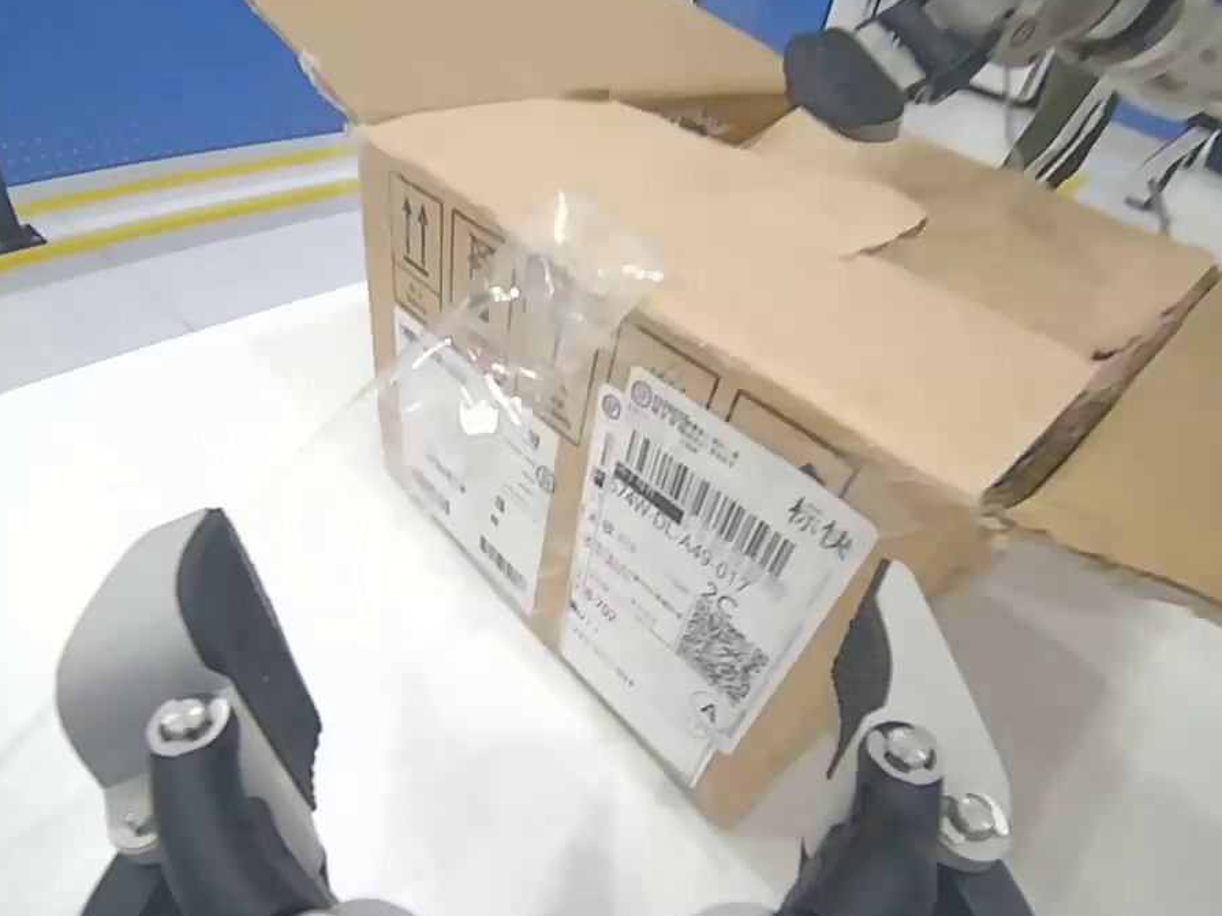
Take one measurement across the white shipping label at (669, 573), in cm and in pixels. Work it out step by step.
Actual size ≈ 7.8 cm
Edge pixels: (580, 511), (793, 659)
Size in pixels = √((793 - 580)² + (659 - 511)²) = 259 px
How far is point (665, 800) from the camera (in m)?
0.240
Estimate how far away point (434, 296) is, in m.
0.228
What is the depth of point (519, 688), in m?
0.266
